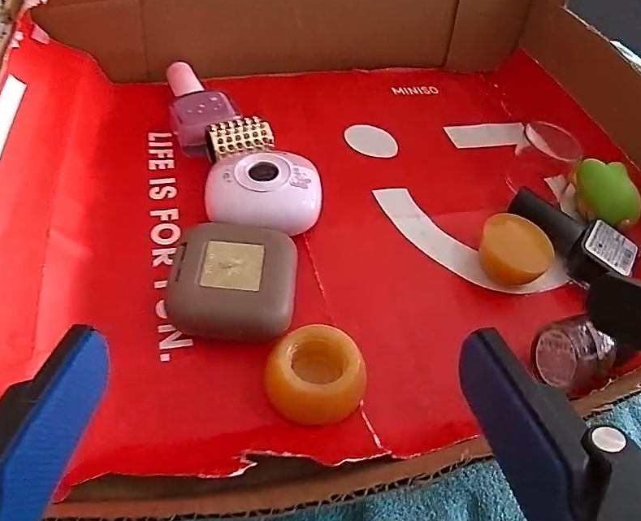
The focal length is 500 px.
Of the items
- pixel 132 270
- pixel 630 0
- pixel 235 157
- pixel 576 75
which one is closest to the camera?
pixel 132 270

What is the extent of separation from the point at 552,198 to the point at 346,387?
0.613 ft

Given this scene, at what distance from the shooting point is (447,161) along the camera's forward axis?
0.287m

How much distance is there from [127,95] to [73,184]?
0.100 meters

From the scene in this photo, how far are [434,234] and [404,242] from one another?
17 millimetres

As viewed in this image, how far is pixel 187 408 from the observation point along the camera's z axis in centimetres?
17.0

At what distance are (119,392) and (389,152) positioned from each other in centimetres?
19.3

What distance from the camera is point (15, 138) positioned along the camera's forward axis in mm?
199

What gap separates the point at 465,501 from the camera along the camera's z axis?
164 mm

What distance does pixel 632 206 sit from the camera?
0.769 ft

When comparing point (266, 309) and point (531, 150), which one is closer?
point (266, 309)

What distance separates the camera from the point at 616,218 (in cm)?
23.6

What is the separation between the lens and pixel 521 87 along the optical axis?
1.120 feet

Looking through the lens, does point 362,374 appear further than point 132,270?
No

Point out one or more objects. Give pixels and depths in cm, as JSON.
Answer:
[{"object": "pink bottle", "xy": [191, 102], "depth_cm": 25.6}, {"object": "red-lined cardboard tray", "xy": [91, 249], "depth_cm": 20.1}, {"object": "orange jar", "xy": [317, 372], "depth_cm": 17.5}, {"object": "brown case", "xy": [235, 278], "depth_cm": 18.6}, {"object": "pink round case", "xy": [264, 193], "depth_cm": 20.9}]

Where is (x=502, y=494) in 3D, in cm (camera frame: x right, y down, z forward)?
(6.9, 8.9, 16.6)

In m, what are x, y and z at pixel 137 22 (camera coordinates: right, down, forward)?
(-0.109, -0.142, 0.262)

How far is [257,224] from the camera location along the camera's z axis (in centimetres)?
20.9
